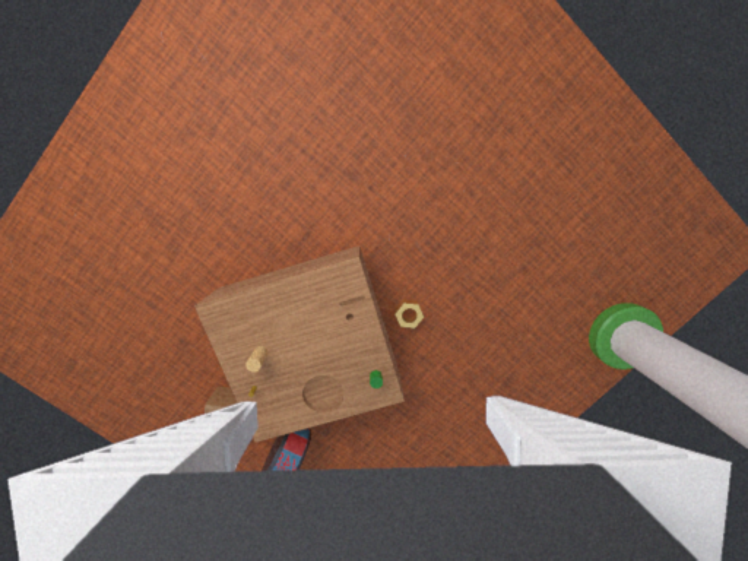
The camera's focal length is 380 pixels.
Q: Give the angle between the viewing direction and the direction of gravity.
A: 15°.
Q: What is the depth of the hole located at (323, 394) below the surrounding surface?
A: 0.009 meters.
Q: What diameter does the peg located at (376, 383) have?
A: 0.015 meters.
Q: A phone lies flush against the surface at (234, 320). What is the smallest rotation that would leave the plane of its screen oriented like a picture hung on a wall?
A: 90°.
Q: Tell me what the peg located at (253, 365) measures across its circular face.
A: 0.015 meters.
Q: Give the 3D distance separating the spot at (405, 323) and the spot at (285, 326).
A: 0.154 meters.
